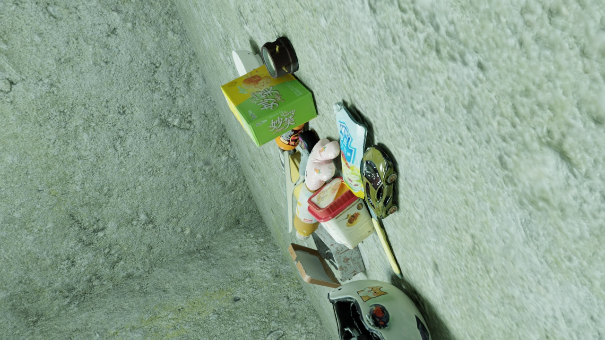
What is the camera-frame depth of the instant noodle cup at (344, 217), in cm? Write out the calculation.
Opposite edges: (320, 188), (366, 238)
True size across the line of sight ≈ 14.9 cm
Size in the image = √((366 - 320)² + (238 - 188)²) = 68 px
Focal length ≈ 430 px
Distance from the camera = focal length × true size / size in the image = 430 × 14.9 / 68 = 94.2 cm
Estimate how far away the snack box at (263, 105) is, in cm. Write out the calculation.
Opposite edges: (241, 126), (310, 91)
True size across the line of sight ≈ 18.1 cm
Size in the image = √((310 - 241)² + (126 - 91)²) = 77 px
Distance from the camera = focal length × true size / size in the image = 430 × 18.1 / 77 = 101.1 cm
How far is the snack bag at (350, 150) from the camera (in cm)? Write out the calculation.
Opposite edges: (342, 102), (355, 195)
True size across the line of sight ≈ 17.8 cm
Size in the image = √((355 - 342)² + (195 - 102)²) = 94 px
Distance from the camera = focal length × true size / size in the image = 430 × 17.8 / 94 = 81.4 cm
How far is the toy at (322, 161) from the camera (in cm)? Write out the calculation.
Opposite edges: (327, 138), (315, 190)
True size across the line of sight ≈ 11.8 cm
Size in the image = √((327 - 315)² + (190 - 138)²) = 53 px
Distance from the camera = focal length × true size / size in the image = 430 × 11.8 / 53 = 95.7 cm
